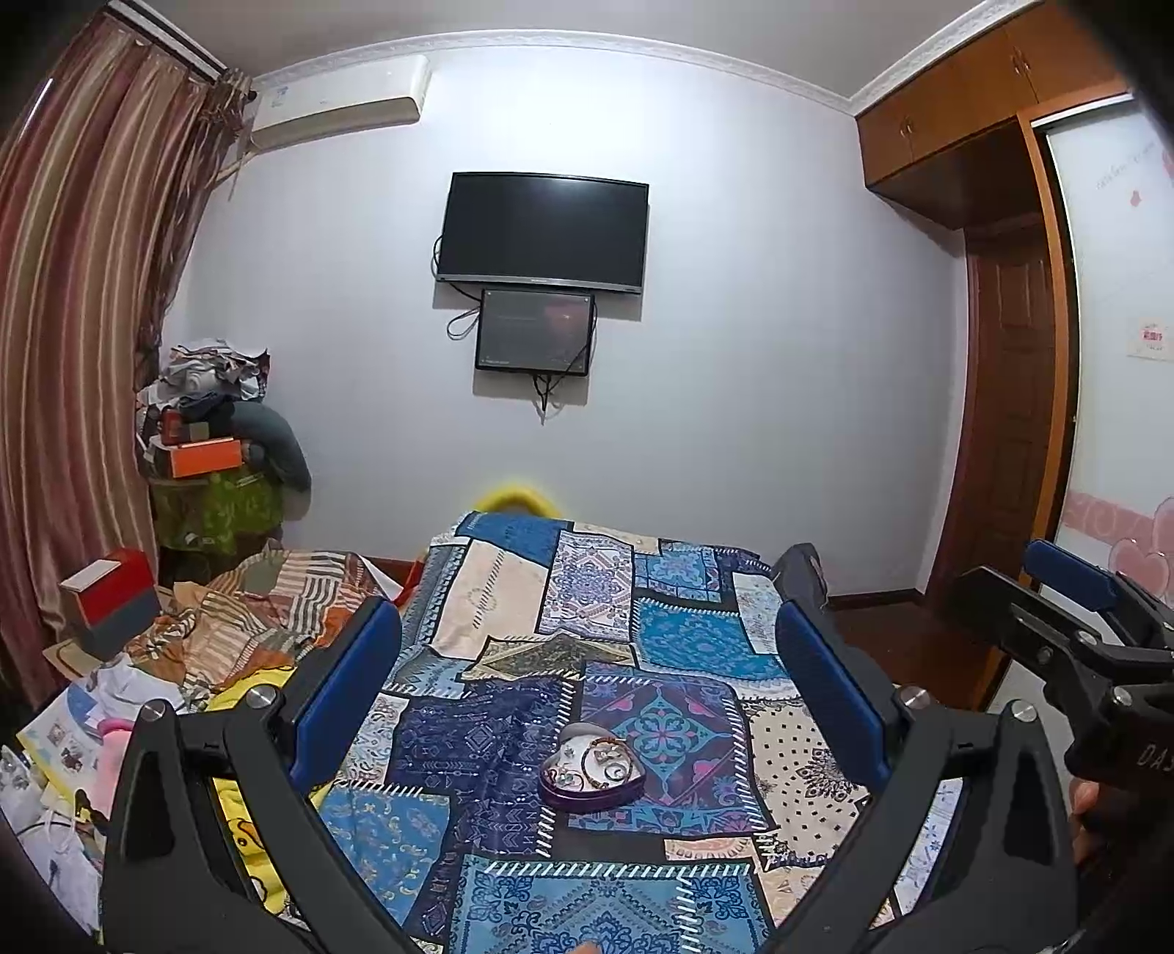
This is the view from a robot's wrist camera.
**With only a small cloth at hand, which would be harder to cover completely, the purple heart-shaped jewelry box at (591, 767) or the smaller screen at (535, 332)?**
The smaller screen.

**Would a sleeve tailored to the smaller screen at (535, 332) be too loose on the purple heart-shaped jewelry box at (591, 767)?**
Yes.

